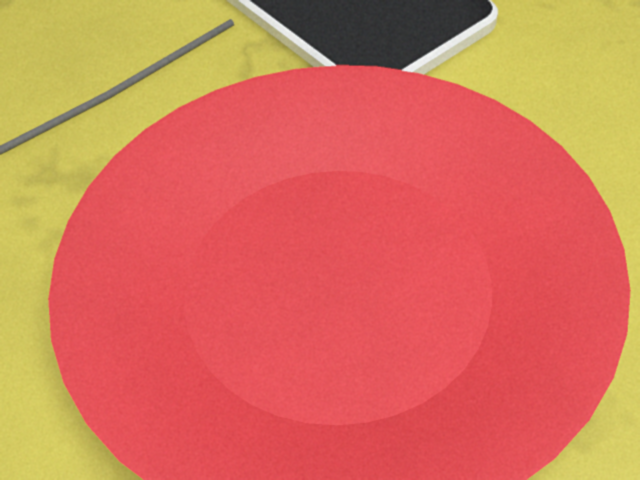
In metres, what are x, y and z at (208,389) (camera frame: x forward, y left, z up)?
(0.240, 0.031, -0.042)

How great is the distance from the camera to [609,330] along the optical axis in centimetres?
23.2

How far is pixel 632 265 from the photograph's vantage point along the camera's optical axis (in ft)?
0.878

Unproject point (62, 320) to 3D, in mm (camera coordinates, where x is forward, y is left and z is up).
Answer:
(241, 73, -23)

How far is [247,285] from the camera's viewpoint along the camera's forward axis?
10.41 inches

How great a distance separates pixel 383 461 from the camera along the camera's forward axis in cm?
22.0

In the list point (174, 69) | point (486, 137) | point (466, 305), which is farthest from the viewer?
point (174, 69)

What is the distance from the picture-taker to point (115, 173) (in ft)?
0.906

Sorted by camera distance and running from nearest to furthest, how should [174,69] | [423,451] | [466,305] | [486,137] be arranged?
[423,451] < [466,305] < [486,137] < [174,69]

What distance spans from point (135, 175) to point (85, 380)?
76 mm

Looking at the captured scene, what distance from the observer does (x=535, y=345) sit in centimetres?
23.9

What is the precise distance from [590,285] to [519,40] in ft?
0.426

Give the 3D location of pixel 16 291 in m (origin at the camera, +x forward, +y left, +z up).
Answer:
(0.272, 0.096, -0.016)

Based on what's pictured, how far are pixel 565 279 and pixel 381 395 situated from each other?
0.209 ft

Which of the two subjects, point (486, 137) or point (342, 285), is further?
point (486, 137)

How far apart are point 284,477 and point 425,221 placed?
0.100 metres

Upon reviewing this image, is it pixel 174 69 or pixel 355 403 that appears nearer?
pixel 355 403

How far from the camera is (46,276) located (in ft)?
0.902

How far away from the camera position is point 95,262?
25.8 centimetres

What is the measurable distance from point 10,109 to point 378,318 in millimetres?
169

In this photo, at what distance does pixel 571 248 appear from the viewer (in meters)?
0.254
